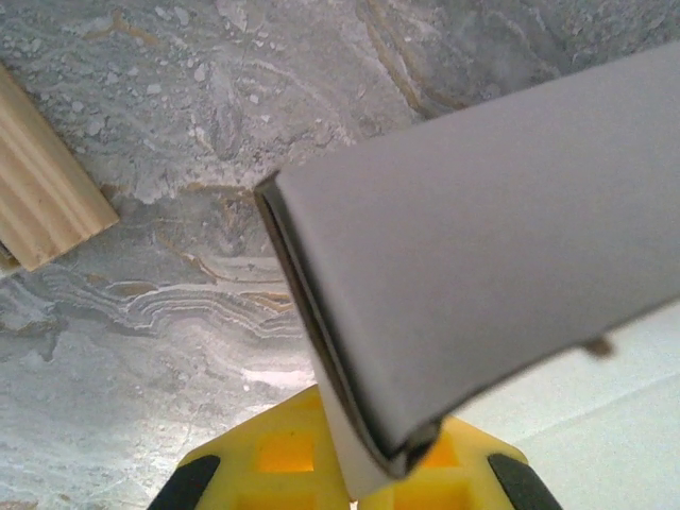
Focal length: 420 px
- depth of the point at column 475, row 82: 14.3 cm
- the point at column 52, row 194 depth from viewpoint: 12.4 cm
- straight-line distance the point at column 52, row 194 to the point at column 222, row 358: 8.0 cm
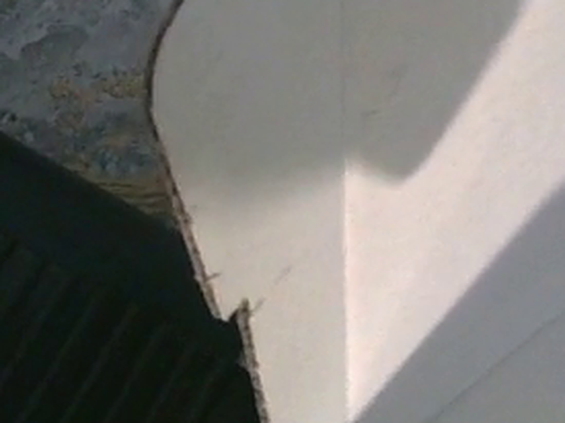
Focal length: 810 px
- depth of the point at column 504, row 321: 17.4 cm
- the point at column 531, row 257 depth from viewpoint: 15.6 cm
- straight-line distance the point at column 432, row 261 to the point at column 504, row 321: 5.8 cm
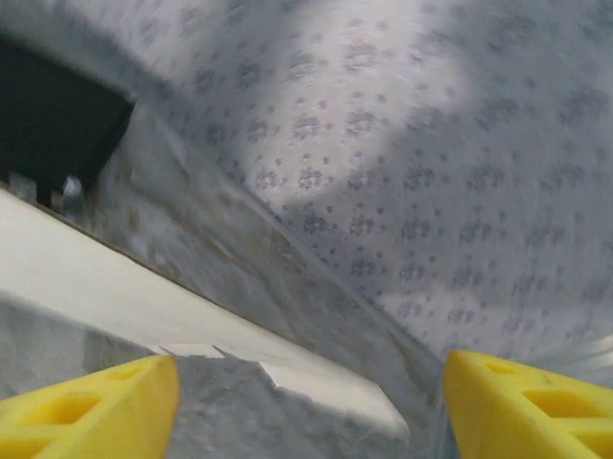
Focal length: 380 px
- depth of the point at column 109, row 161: 54.2 cm
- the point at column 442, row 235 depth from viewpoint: 57.2 cm
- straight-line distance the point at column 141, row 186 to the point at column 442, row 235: 45.8 cm
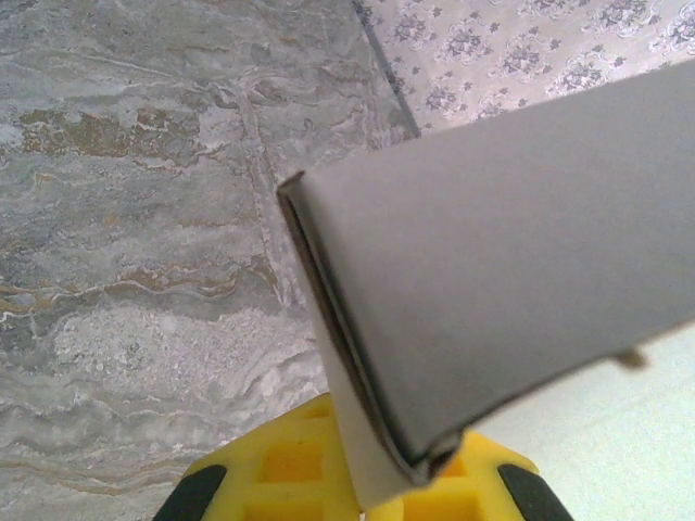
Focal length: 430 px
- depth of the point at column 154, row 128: 29.6 cm
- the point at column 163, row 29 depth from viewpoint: 32.0 cm
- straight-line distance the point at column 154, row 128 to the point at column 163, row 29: 8.6 cm
